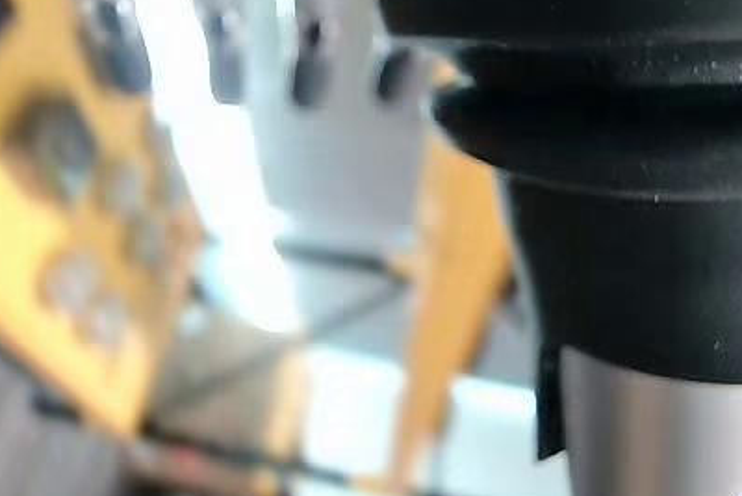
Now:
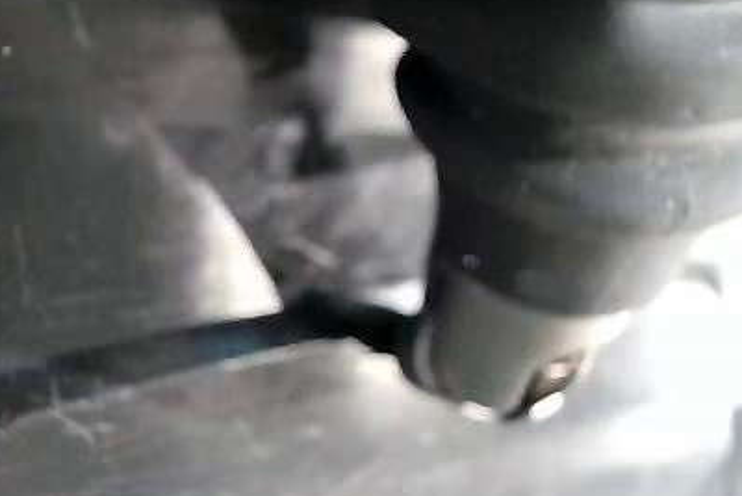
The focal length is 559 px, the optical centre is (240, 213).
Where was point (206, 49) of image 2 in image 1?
out of view
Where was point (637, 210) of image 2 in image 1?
moved
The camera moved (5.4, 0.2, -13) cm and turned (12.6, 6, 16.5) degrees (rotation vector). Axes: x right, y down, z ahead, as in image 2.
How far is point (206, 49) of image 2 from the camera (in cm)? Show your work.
Same point in image 1: out of view, so can't triangulate
Estimated depth ≈ 11.1 cm
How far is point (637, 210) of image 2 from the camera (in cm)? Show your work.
Same point in image 1: it moved, so can't triangulate
Estimated depth ≈ 6.8 cm
